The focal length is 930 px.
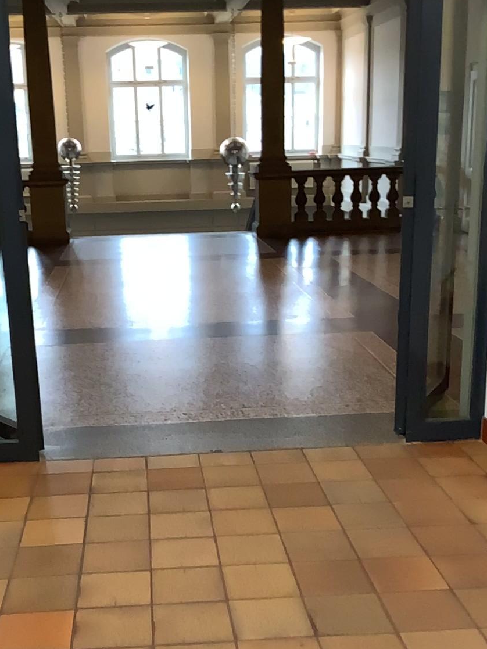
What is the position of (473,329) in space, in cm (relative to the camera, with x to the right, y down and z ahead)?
(111, 2, 452)

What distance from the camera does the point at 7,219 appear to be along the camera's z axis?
14.0 ft

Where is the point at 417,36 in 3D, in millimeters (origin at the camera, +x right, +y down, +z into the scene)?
(753, -1247, 4151)

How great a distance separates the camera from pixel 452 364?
4.52 metres

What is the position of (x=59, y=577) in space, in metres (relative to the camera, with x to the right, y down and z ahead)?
(-0.65, 0.89, 3.19)

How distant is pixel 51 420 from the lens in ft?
15.9

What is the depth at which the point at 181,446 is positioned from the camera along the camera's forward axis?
4.53 meters

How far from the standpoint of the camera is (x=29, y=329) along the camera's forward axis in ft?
14.0

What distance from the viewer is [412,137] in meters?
4.24

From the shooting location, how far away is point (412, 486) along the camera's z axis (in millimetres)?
4032

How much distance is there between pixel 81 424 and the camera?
15.7 feet

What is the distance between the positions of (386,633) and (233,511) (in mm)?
1053

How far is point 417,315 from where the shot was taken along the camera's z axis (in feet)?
14.6
